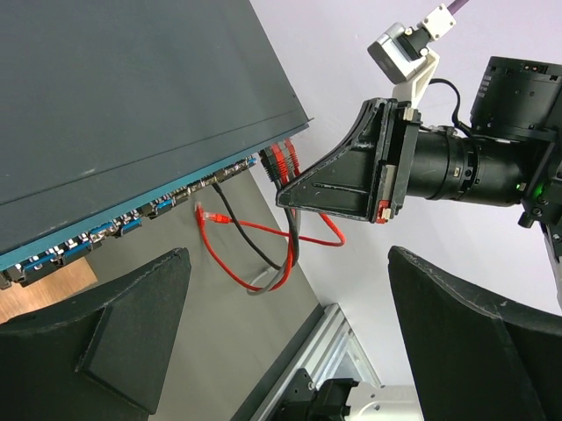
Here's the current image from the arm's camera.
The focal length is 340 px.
The wooden board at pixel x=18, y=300 closer than 79 centimetres to the fingertips? Return a boolean. true
